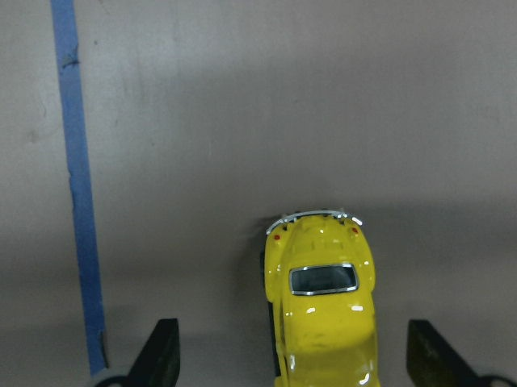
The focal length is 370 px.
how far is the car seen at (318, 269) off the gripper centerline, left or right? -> 1.1 cm to the right
